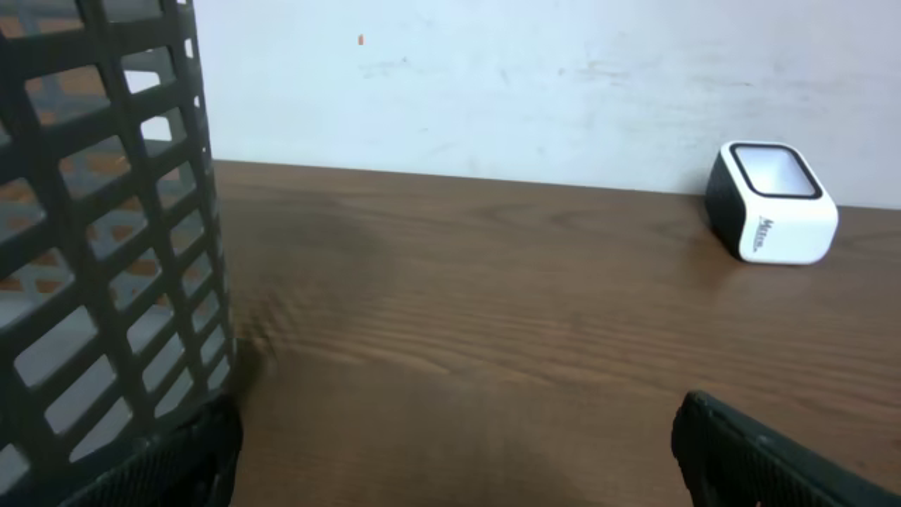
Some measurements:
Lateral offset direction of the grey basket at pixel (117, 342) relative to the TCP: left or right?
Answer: With the gripper as reference, the grey basket at pixel (117, 342) sits to the left.
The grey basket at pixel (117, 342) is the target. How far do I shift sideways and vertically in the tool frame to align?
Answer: In the gripper's own frame, pointing the fingers straight at the grey basket at pixel (117, 342) calls for a shift of 0.118 metres left and 0.027 metres down.
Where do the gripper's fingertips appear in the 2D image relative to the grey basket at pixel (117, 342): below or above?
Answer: In the 2D image, the gripper's fingertips are below the grey basket at pixel (117, 342).
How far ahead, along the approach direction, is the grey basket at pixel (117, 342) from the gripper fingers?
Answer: Along the gripper's pointing direction, the grey basket at pixel (117, 342) lies ahead of the fingertips by 0.059 metres.
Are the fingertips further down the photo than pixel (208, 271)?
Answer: Yes.
